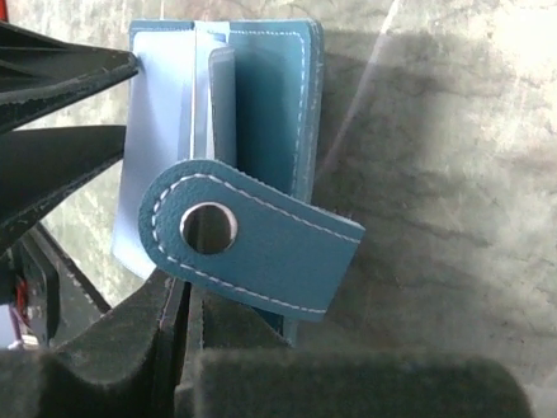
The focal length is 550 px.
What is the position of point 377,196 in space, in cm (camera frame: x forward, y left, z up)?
(14.1, -2.4, 0.3)

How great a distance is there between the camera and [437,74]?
0.123 metres

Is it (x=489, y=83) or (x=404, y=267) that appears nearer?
(x=489, y=83)

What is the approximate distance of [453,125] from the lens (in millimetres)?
122

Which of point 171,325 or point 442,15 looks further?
point 442,15

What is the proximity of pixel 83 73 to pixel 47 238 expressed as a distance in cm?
24.1

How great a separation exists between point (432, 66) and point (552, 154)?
3.2 centimetres

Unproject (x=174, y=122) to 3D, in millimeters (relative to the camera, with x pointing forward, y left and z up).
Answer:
(188, 37, 30)

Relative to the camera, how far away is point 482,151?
11.7 cm

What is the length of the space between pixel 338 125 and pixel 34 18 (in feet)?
1.051

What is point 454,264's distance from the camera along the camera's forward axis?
0.413ft

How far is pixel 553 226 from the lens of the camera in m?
0.108

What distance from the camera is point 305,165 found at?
0.408 feet

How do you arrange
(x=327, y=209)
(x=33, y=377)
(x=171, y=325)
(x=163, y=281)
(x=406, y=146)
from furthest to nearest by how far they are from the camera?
(x=327, y=209)
(x=406, y=146)
(x=163, y=281)
(x=171, y=325)
(x=33, y=377)

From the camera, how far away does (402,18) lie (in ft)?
0.421

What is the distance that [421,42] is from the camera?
0.125 m

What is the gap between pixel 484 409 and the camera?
33mm

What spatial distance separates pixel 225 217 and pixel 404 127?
2.06 inches

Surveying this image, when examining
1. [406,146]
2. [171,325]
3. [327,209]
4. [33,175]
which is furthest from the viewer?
[33,175]

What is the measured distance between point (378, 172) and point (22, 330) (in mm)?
464

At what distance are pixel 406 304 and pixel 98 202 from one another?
0.219 m

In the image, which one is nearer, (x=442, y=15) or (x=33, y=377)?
(x=33, y=377)

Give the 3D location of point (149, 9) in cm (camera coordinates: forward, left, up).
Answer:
(22.9, 5.6, 8.6)
